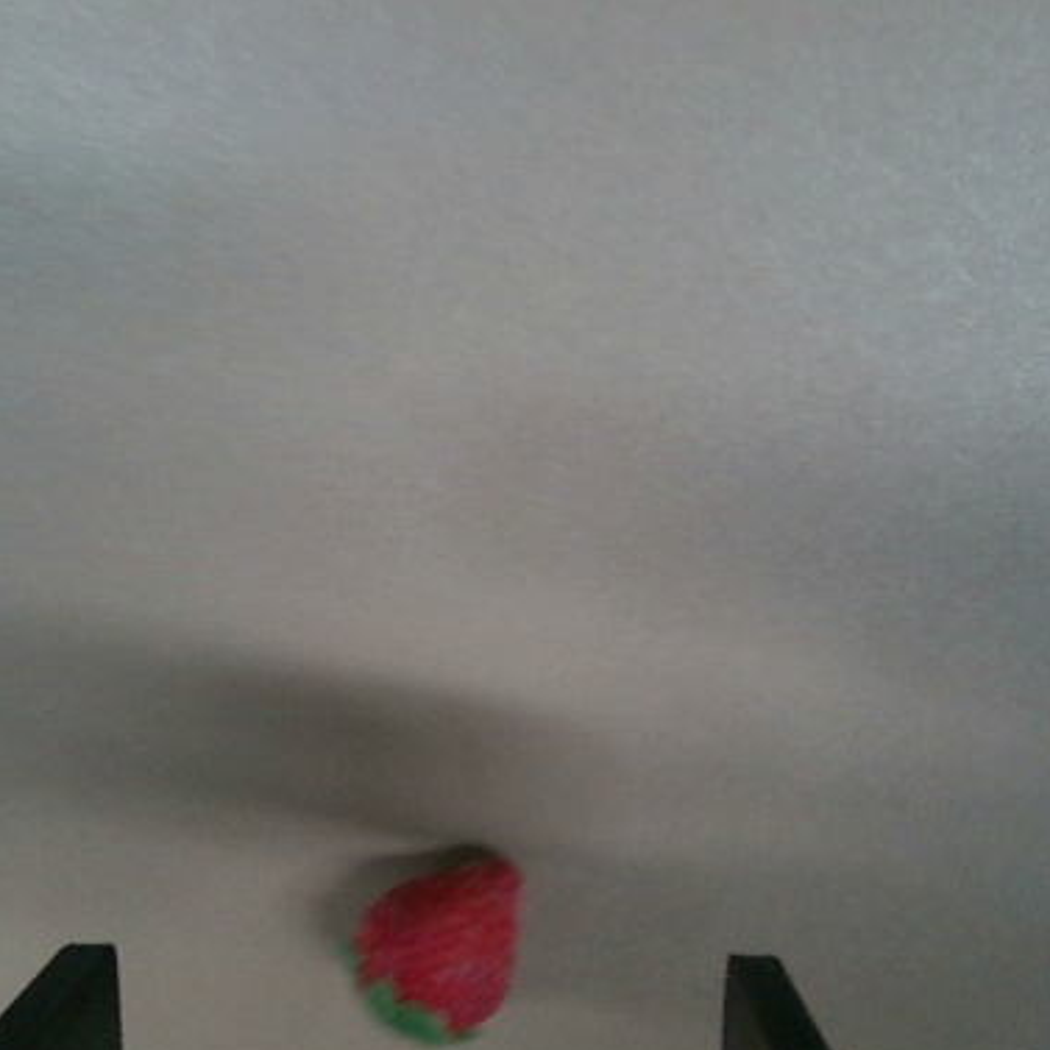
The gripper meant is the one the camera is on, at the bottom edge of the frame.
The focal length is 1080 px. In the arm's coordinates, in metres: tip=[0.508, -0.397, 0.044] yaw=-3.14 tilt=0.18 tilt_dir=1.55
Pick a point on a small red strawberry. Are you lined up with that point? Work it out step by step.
Small red strawberry: at (435, 945)
Spot straight below the gripper: (436, 879)
Gap right in the picture: about 0.000 m
Gap up in the picture: about -0.010 m
Picture right, in the arm's axes = (cos(yaw), sin(yaw)) = (cos(-3.14), sin(-3.14)) = (-1.000, -0.002)
Picture up, in the arm's axes = (-sin(yaw), cos(yaw)) = (0.002, -1.000)
Move = gap right * picture right + gap up * picture up = 0.000 * (-1.000, -0.002) + (-0.010) * (0.002, -1.000) = (0.000, 0.010) m
New position = tip + move = (0.508, -0.397) + (0.000, 0.010) = (0.508, -0.387) m
Length of the move = sqrt(0.000^2 + 0.010^2) = 0.010 m
Lined up (within 0.02 m)? 0.010 < 0.02, so yes
